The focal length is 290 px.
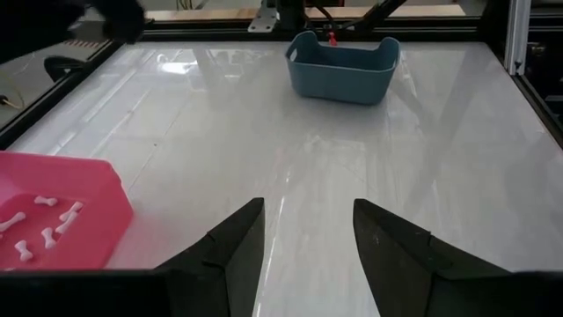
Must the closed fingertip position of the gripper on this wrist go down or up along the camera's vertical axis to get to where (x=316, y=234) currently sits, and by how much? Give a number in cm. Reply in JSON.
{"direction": "down", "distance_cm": 5.2}

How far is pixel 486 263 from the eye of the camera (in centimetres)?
6.2

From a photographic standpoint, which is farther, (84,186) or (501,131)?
(501,131)

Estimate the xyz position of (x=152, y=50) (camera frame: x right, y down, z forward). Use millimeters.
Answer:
(-265, -223, 571)

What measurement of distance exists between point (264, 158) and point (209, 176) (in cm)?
6.8

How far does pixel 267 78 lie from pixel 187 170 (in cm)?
21.4

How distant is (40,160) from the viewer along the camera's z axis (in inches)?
11.21

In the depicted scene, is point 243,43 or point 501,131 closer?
point 501,131

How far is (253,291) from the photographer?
0.286 feet

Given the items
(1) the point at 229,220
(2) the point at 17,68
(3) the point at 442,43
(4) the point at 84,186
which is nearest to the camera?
(1) the point at 229,220

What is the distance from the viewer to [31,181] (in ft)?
1.036

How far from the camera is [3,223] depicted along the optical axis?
30.1 centimetres

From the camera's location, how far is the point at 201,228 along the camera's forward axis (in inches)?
11.47

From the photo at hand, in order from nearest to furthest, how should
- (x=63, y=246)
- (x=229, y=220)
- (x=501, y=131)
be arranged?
1. (x=229, y=220)
2. (x=63, y=246)
3. (x=501, y=131)

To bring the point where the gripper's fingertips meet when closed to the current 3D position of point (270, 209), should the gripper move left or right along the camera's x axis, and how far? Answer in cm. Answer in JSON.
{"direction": "left", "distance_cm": 2.4}

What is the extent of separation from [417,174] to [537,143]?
161 mm

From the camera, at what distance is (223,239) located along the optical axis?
0.071m

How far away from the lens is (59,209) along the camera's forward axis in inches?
12.42

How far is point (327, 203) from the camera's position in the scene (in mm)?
301

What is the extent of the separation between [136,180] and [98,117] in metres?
0.166

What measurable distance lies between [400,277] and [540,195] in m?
0.320

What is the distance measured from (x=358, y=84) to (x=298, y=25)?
24.6 cm

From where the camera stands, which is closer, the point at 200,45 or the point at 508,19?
the point at 508,19

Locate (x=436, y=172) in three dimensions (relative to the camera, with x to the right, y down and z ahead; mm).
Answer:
(172, 12, 319)

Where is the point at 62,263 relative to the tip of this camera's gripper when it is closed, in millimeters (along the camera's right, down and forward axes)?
(-184, 61, 112)

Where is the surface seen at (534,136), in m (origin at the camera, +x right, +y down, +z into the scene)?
(0.307, -0.031, 0.346)

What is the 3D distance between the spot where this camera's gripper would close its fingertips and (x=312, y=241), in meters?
0.174
